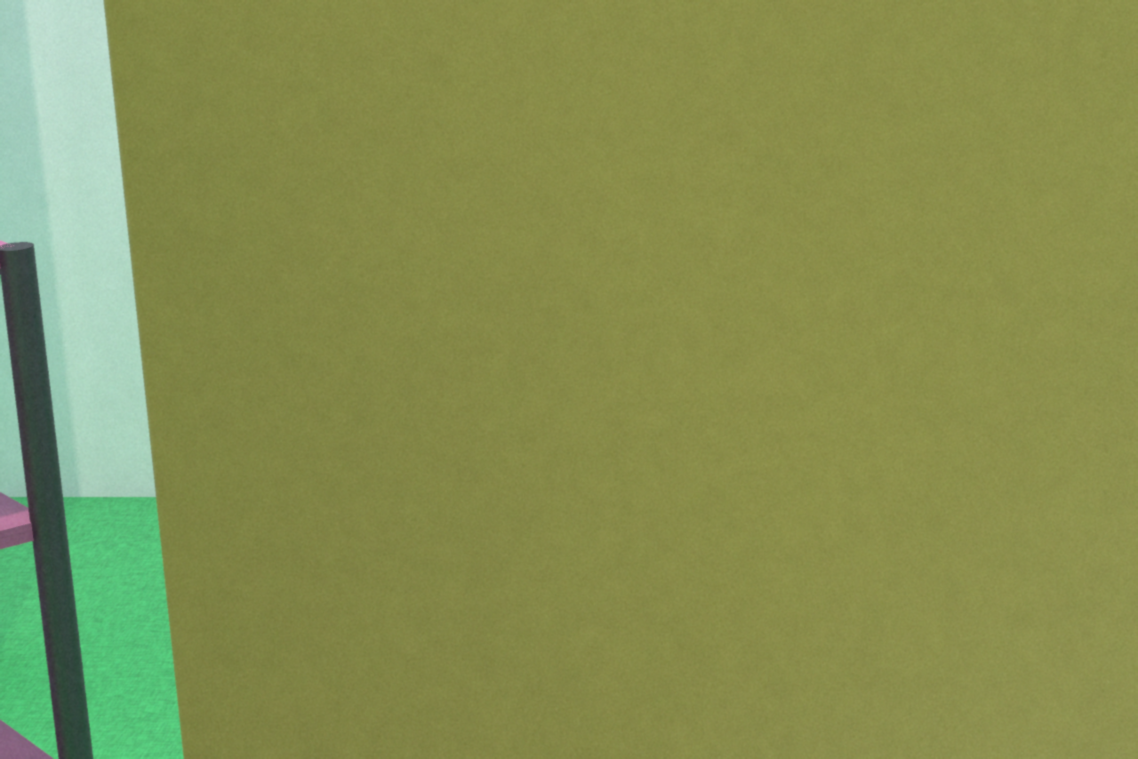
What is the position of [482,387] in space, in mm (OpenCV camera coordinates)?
(-8, 1, 245)

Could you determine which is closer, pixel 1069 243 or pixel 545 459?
pixel 1069 243

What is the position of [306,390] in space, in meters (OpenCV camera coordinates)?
(-0.025, 0.001, 0.258)

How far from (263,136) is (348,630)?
0.048 meters

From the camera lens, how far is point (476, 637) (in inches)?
9.96

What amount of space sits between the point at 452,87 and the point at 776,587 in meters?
0.051

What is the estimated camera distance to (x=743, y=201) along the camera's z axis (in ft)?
0.729

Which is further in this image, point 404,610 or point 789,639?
point 404,610

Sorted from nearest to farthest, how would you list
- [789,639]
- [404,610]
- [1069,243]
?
[1069,243] < [789,639] < [404,610]

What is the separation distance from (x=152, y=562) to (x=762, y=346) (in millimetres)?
2917

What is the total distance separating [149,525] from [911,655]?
119.70 inches

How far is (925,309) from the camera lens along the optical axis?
8.44 inches

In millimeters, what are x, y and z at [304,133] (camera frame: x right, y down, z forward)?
(-24, -22, 250)

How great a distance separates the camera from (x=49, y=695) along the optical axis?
273.1 cm

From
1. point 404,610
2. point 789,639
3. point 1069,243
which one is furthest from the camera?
point 404,610

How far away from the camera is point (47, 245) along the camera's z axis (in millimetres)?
3249

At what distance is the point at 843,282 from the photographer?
21.8cm

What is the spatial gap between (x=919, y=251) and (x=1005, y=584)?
0.090 feet

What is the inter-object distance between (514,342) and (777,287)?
0.095ft

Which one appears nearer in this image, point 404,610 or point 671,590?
point 671,590

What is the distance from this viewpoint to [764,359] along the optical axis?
22.5 centimetres

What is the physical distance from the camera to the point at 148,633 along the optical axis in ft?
9.449

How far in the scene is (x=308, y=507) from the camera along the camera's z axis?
26.2cm
